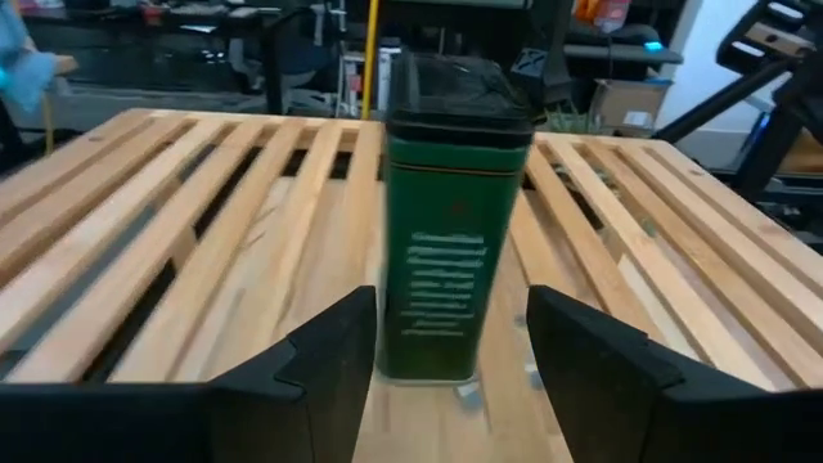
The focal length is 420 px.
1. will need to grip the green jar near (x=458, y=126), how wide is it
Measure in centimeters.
Approx. 2.7cm
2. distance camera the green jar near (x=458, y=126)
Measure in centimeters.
Approx. 8.1cm
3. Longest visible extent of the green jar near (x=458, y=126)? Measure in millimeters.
Approx. 87mm
